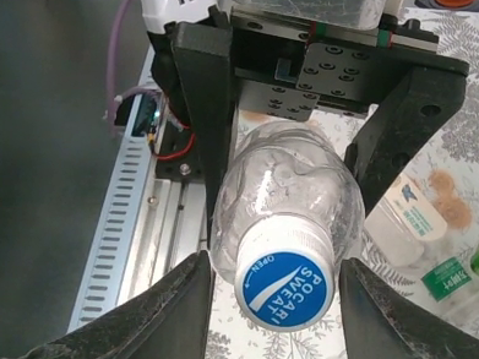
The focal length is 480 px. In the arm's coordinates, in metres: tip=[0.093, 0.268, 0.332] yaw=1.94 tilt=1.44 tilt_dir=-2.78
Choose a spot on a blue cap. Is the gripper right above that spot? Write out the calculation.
Blue cap: pixel (286, 287)
Where the gripper would land: (273, 267)
Error right in the image ≈ 0.003 m
Error up in the image ≈ -0.010 m
Image right, in the arm's axes = (cos(yaw), sin(yaw)) = (cos(1.94), sin(1.94)) = (-0.361, 0.933)
Image up, in the arm's axes = (-sin(yaw), cos(yaw)) = (-0.933, -0.361)
Move = error right * image right + error up * image up = 0.003 * (-0.361, 0.933) + (-0.010) * (-0.933, -0.361) = (0.008, 0.006) m
Goal = tip + move = (0.093, 0.268) + (0.008, 0.006) = (0.101, 0.274) m
Distance to move = sqrt(0.008^2 + 0.006^2) = 0.010 m
Lined up (within 0.02 m)? 0.010 < 0.02, so yes
